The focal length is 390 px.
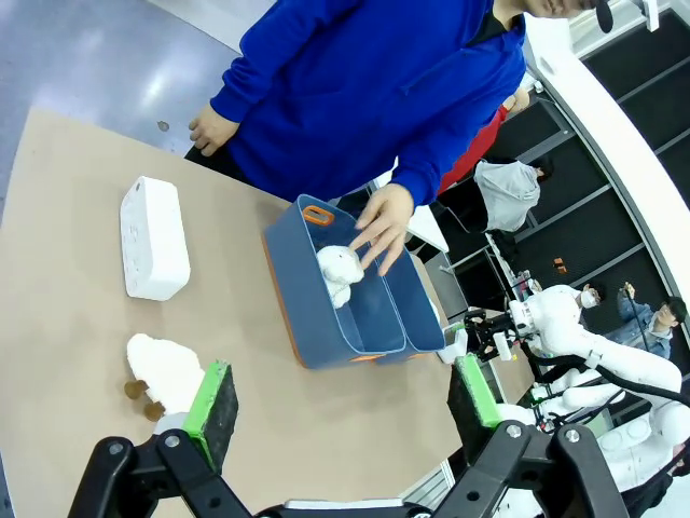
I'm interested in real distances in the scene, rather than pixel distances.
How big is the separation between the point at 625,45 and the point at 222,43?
478.5 centimetres

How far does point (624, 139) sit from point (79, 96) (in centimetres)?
504.8

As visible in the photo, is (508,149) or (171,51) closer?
(171,51)

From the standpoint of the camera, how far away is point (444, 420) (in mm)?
873

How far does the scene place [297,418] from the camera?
1.692 ft

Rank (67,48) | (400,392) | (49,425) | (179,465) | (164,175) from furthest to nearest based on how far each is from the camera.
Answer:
(67,48) → (400,392) → (164,175) → (49,425) → (179,465)

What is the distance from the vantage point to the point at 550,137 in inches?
166.02

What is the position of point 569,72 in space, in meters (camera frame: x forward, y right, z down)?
(3.967, 2.784, -2.643)

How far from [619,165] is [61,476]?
192.99 inches

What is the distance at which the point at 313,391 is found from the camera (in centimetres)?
57.3

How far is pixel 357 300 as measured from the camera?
30.15 inches

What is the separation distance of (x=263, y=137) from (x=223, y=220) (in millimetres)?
239

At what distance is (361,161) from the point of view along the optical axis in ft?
2.60

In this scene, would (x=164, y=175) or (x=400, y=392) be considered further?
(x=400, y=392)

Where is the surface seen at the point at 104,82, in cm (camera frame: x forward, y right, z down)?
(172.0, -143.1, -113.0)

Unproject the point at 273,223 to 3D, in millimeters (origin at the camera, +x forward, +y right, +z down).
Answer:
(709, -148, -103)

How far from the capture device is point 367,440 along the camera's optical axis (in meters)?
0.61

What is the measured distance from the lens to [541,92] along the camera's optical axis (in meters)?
4.32

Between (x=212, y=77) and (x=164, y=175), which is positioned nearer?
(x=164, y=175)

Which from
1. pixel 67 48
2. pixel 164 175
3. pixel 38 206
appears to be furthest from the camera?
pixel 67 48

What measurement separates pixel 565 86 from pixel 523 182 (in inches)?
79.98

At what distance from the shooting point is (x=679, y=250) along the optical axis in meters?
3.06

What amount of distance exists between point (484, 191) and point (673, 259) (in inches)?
88.94
